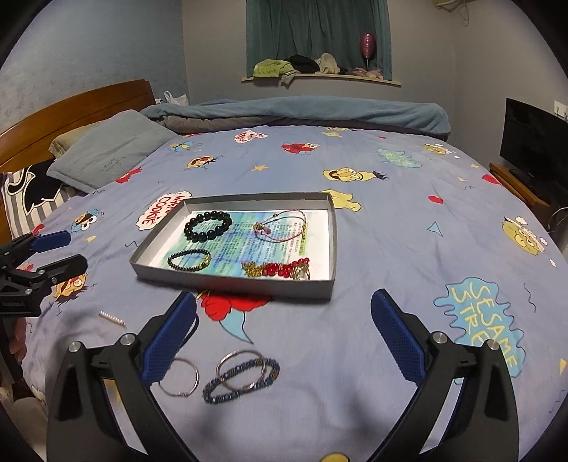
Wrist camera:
Question: Depth estimate for the silver bar clip @ 112,318, please. Measure in cm. Tell me briefly.
Answer: The camera sees the silver bar clip @ 112,318 at a depth of 22.4cm.

Question: camera to the grey tray @ 334,245 distance pls
Measure in cm. Tell me briefly.
Answer: The z-distance from the camera to the grey tray @ 334,245 is 27.2cm.

Question: If I'm looking through this camera, how far away is the quilt @ 391,220? Measure in cm. Tell me briefly.
Answer: The distance from the camera to the quilt @ 391,220 is 34.5cm.

